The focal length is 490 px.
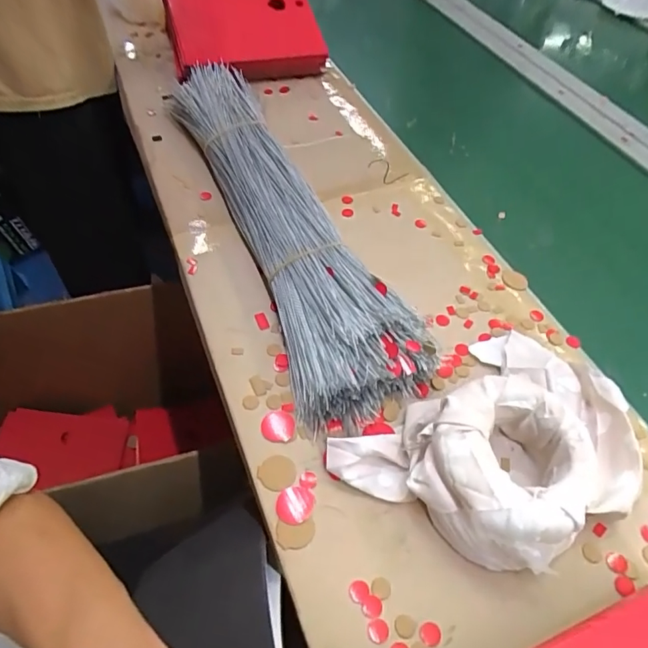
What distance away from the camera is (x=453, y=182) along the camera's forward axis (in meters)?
0.74

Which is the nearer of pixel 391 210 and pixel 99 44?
pixel 391 210

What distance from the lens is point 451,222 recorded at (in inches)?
22.75

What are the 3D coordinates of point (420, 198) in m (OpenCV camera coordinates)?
(0.118, -0.153, 0.594)

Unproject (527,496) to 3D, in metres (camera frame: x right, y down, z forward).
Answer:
(0.135, 0.114, 0.323)

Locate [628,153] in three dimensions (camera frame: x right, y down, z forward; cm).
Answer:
(43.0, -24.0, 68.5)

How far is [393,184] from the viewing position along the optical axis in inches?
24.36

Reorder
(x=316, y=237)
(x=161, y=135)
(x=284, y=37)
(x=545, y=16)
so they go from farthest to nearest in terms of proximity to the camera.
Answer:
1. (x=545, y=16)
2. (x=284, y=37)
3. (x=161, y=135)
4. (x=316, y=237)

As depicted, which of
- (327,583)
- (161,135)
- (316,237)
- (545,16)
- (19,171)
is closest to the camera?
(327,583)

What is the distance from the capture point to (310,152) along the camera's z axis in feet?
2.18

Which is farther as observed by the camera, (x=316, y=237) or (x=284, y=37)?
(x=284, y=37)

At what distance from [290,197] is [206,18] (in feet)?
2.35

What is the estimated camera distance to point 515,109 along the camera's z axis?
895mm

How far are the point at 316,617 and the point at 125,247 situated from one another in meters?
0.72

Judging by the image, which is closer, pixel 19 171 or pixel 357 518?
pixel 357 518

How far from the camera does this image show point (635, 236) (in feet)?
1.77

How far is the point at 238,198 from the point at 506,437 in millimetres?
377

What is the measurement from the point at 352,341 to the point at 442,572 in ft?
0.62

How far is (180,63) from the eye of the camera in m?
0.73

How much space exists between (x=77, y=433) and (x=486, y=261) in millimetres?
955

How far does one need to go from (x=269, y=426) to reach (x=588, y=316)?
41.4cm

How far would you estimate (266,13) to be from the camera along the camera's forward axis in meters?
0.82

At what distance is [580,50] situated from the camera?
117.0 centimetres
